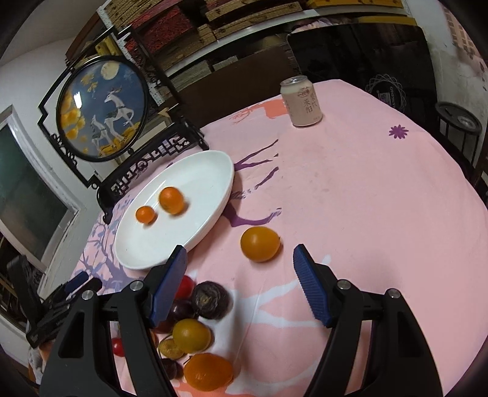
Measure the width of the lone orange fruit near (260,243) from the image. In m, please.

0.04 m

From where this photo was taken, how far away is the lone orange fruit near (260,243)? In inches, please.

7 in

